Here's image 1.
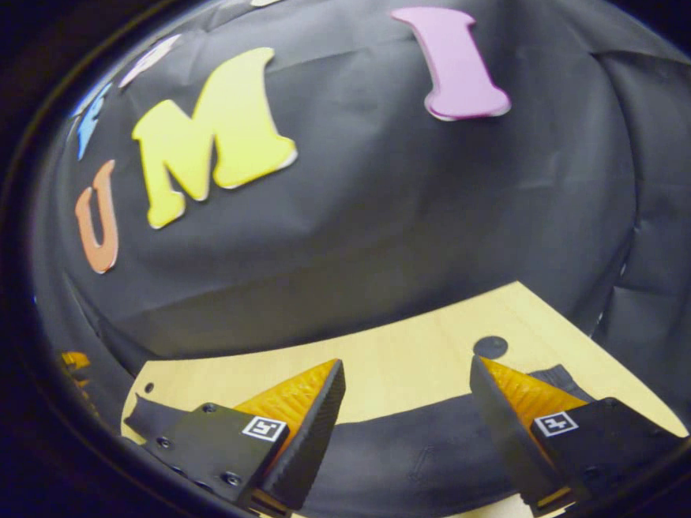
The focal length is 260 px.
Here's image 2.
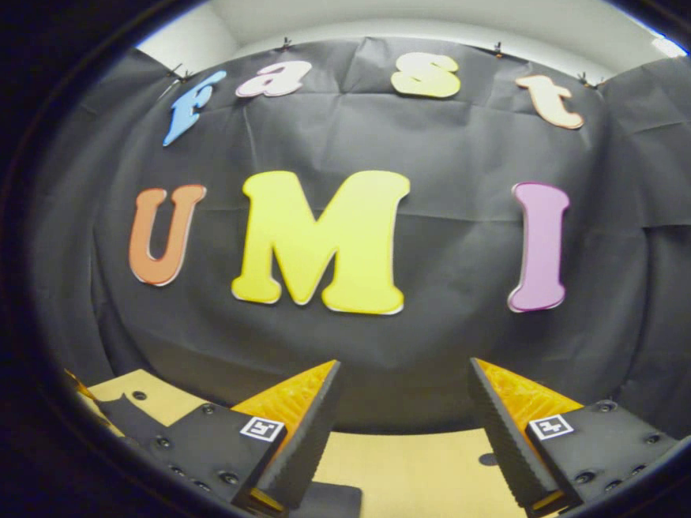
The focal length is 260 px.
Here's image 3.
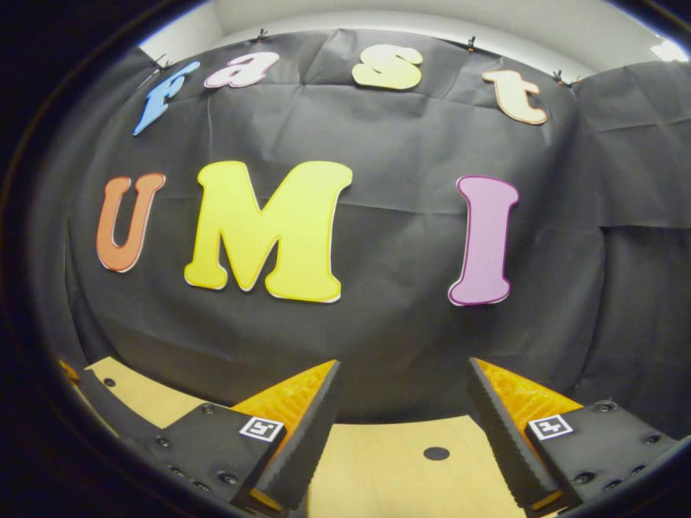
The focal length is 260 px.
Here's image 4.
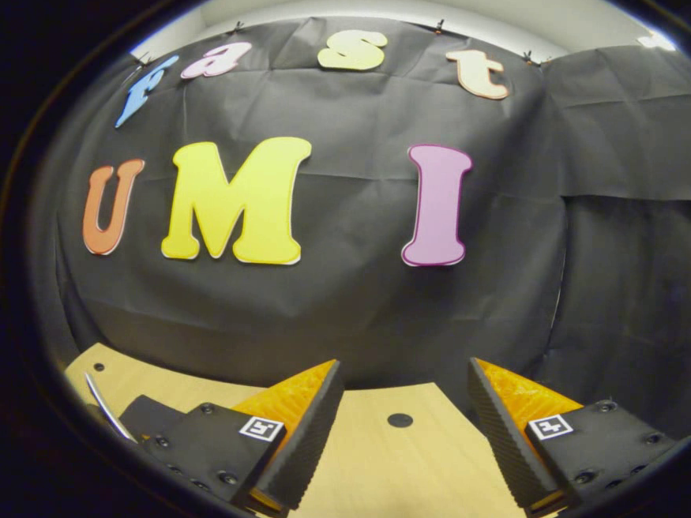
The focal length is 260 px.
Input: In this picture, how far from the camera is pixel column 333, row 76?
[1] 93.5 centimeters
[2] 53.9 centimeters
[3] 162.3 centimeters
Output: [2] 53.9 centimeters
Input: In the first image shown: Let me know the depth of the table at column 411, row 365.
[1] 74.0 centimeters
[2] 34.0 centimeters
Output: [2] 34.0 centimeters
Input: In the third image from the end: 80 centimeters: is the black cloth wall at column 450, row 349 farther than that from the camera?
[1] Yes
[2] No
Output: [2] No
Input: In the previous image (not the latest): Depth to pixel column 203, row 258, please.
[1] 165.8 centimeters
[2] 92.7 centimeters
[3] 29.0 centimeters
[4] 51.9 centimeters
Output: [4] 51.9 centimeters
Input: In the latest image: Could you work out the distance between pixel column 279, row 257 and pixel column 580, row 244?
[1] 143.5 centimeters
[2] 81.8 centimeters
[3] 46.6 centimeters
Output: [2] 81.8 centimeters
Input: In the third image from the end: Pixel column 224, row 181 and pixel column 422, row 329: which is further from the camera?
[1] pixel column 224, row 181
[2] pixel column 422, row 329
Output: [1] pixel column 224, row 181
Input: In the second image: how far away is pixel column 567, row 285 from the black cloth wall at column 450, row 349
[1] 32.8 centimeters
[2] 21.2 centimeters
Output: [1] 32.8 centimeters
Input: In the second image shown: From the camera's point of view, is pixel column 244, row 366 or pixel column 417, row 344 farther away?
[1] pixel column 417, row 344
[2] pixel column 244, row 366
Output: [2] pixel column 244, row 366
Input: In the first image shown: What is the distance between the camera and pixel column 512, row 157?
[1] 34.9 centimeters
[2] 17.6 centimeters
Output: [1] 34.9 centimeters
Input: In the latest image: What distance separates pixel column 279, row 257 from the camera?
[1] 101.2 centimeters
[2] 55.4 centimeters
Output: [2] 55.4 centimeters
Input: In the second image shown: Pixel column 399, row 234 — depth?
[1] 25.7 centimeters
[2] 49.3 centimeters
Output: [2] 49.3 centimeters
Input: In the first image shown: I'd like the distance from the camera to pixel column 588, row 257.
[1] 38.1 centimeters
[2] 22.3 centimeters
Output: [1] 38.1 centimeters
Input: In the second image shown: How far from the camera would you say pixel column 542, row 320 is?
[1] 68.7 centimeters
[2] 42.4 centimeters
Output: [2] 42.4 centimeters
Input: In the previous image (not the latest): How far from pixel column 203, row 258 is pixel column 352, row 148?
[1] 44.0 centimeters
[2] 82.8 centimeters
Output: [1] 44.0 centimeters
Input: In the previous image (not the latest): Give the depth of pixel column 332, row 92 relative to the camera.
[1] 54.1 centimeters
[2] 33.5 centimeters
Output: [1] 54.1 centimeters
